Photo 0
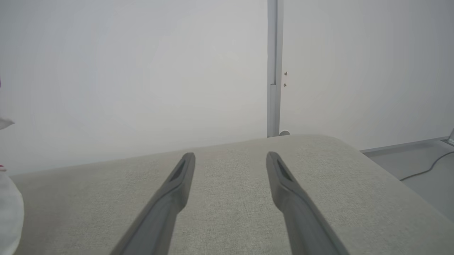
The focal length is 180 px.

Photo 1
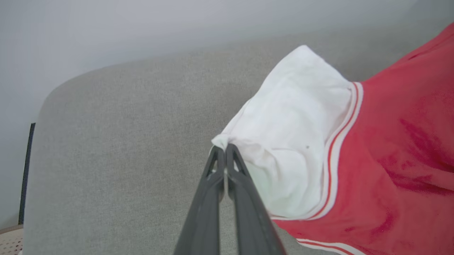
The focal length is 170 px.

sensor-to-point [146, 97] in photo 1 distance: 12.3 inches
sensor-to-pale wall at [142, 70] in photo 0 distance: 20.1 inches
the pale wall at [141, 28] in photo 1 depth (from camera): 15.8 inches
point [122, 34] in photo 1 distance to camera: 15.9 inches
